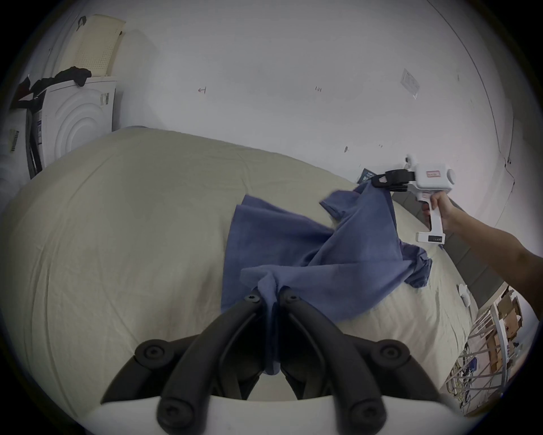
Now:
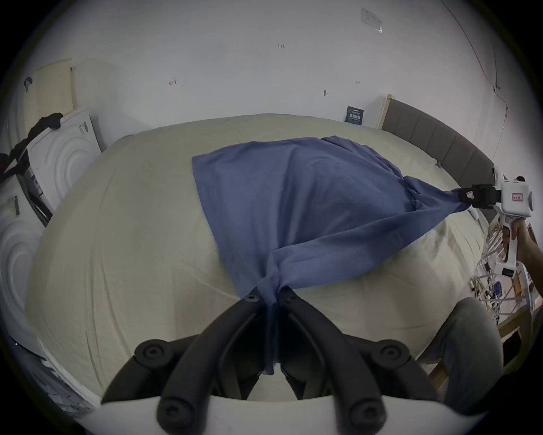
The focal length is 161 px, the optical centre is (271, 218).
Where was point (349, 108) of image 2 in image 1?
[364, 170]
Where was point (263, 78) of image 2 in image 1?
[290, 117]
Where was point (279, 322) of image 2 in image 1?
on the gripper
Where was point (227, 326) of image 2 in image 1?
on the gripper
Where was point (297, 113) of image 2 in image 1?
[313, 162]
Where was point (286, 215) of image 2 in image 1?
hidden
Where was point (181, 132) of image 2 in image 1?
[189, 145]
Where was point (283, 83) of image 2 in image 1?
[308, 128]
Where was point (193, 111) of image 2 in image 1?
[211, 127]
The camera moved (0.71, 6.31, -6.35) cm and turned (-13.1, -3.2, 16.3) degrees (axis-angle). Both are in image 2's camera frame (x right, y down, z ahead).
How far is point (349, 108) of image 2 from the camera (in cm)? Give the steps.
Same point in image 1: (364, 170)
Lens distortion: too large to triangulate
Estimated depth ~ 94.2 cm
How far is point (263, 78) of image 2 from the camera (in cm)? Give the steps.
Same point in image 1: (290, 117)
Lens distortion: too large to triangulate
Estimated depth ~ 71.5 cm
